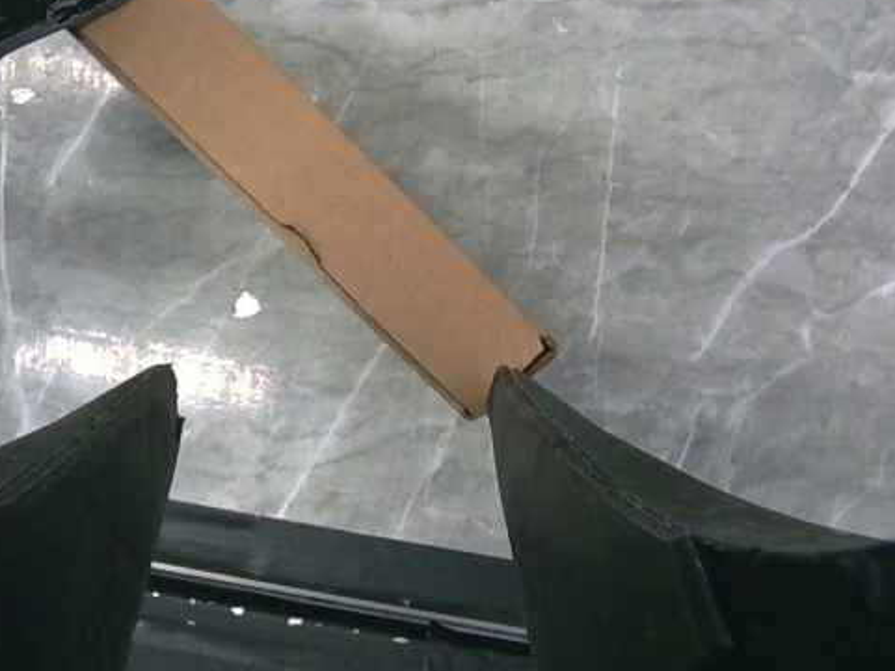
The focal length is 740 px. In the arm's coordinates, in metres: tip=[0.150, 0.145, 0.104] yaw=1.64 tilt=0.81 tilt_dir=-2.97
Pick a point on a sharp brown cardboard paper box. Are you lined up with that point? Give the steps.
Sharp brown cardboard paper box: at (168, 43)
Spot straight below the gripper: (378, 328)
Gap right in the image ≈ -0.038 m
Gap up in the image ≈ 0.073 m
Image right, in the arm's axes = (cos(yaw), sin(yaw)) = (cos(1.64), sin(1.64)) = (-0.069, 0.998)
Image up, in the arm's axes = (-sin(yaw), cos(yaw)) = (-0.998, -0.069)
Move = gap right × image right + gap up × image up = -0.038 × (-0.069, 0.998) + 0.073 × (-0.998, -0.069) = (-0.070, -0.043) m
Target = tip + move = (0.150, 0.145) + (-0.070, -0.043) = (0.080, 0.102) m
Distance to move = √((-0.070)² + (-0.043)²) = 0.082 m
Lined up (within 0.02 m)? 0.082 ≥ 0.02, so no
